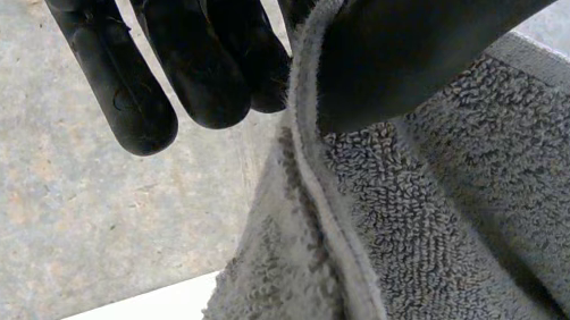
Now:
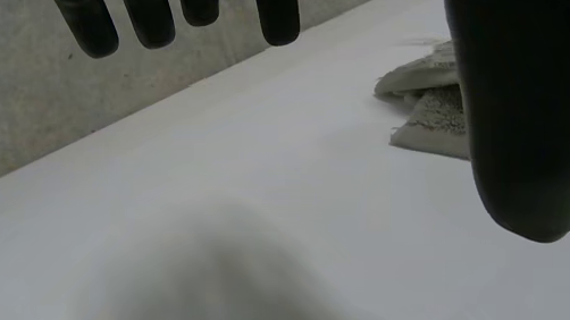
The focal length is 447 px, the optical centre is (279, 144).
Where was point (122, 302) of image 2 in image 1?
out of view
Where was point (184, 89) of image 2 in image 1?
[210, 273]
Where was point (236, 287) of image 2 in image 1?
out of view
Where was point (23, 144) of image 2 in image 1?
[41, 305]
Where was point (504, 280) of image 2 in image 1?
out of view
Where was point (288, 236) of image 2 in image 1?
out of view
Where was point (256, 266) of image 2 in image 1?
out of view
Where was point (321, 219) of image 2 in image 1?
out of view
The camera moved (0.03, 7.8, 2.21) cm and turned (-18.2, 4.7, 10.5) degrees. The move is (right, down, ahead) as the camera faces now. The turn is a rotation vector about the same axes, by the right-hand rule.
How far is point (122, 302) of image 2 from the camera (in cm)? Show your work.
Same point in image 1: out of view, so can't triangulate
Depth ≈ 28.0 cm
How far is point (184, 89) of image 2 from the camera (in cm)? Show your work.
Same point in image 1: (210, 273)
Lens distortion: small
With the camera's turn undone = (210, 273) rotated by (18.2, -4.7, -10.5) degrees = (187, 142)
Shift in y = 142 - 89 = 53 px
Pixels from centre = 142 - 144 = -2 px
Depth = (focal length * move down - pixels from centre * move ahead) / shift = (447 * 7.8 - (-2) * 2.21) / 53 = (3486.6 - (-4.42)) / 53 = 3491.02 / 53 = 65.9 cm
